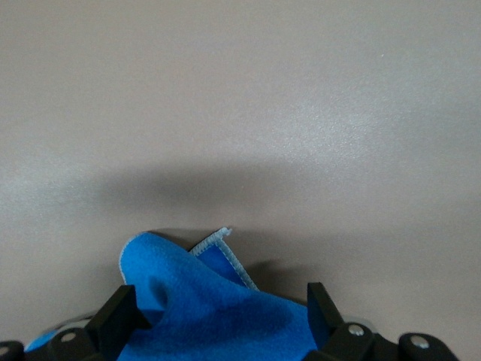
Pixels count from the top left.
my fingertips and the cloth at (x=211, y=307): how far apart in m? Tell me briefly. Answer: The gap between the jaw tips and the cloth at (x=211, y=307) is about 0.013 meters.
